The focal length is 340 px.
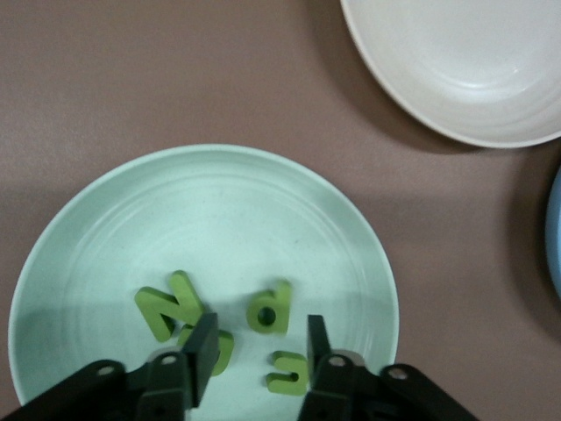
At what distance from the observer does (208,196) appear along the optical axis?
18.8 cm

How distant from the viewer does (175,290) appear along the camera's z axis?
18.5 centimetres

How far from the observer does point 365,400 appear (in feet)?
0.344

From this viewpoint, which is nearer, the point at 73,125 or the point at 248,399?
the point at 73,125

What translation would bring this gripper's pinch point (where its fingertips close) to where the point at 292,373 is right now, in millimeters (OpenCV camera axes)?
(16, 34, 41)

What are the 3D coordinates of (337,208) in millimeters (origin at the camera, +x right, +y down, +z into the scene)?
(29, -3, 183)

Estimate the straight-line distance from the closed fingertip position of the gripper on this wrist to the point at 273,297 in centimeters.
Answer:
3.4

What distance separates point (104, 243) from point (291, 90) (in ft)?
0.438

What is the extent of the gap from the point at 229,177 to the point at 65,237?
0.086 metres

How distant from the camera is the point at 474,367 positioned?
0.752 ft

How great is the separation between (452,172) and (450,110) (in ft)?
0.129

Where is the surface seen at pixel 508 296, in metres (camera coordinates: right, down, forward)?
(0.153, 0.056, 0.228)

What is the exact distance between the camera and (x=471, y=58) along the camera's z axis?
0.205 meters

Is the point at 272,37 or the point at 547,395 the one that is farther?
the point at 547,395

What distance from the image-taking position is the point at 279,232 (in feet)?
0.648

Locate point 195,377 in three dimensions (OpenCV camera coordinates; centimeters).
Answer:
(-3.3, 6.2, 12.8)

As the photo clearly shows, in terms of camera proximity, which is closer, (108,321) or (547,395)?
(108,321)

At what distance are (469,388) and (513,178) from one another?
145mm

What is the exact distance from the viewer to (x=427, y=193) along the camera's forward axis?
0.213m

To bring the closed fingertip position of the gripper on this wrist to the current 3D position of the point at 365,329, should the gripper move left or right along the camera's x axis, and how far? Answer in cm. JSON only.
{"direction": "right", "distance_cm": 5.9}

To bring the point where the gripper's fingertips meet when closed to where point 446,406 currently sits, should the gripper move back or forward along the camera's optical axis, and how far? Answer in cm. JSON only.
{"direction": "back", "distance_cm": 7.1}

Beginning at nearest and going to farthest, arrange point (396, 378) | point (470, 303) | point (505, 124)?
point (396, 378), point (505, 124), point (470, 303)

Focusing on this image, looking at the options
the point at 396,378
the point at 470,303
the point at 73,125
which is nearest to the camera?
the point at 396,378

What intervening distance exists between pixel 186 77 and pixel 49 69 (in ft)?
0.230

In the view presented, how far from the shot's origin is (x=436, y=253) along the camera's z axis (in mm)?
218

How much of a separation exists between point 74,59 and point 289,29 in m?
0.118

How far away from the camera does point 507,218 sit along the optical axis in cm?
22.3
